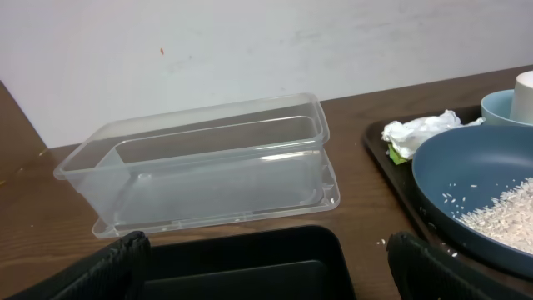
tool tip to the light blue bowl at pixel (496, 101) - 45 centimetres
